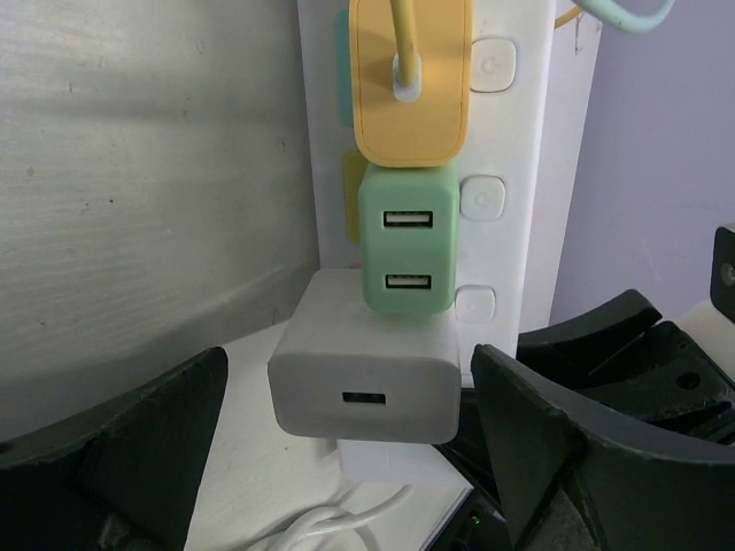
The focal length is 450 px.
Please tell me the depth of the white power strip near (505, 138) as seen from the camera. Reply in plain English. It's roughly 141 millimeters from the lens.
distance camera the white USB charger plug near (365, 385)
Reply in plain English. 124 millimeters from the camera.
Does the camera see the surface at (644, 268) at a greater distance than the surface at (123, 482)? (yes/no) yes
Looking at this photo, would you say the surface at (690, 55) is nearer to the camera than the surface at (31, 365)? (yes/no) no
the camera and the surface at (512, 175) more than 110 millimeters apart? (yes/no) yes
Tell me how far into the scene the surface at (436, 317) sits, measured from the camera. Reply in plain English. Its depth is about 137 millimeters.
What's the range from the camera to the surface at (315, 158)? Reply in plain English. 167 millimeters from the camera.
